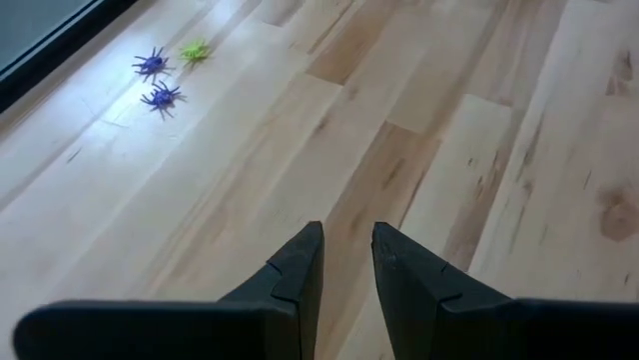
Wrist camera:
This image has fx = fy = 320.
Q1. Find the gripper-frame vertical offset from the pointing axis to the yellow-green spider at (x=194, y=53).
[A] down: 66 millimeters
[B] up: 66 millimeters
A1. B

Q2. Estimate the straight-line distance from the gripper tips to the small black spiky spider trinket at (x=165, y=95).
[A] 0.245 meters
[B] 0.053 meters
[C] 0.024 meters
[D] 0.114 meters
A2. A

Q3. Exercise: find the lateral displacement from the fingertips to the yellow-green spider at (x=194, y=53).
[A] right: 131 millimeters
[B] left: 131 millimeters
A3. B

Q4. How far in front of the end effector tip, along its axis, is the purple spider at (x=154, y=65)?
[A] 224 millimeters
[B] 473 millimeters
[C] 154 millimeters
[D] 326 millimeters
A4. A

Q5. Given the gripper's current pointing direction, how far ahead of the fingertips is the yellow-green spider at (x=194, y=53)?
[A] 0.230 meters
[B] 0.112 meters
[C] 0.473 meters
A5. A

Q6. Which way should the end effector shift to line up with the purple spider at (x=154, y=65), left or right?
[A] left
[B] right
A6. A

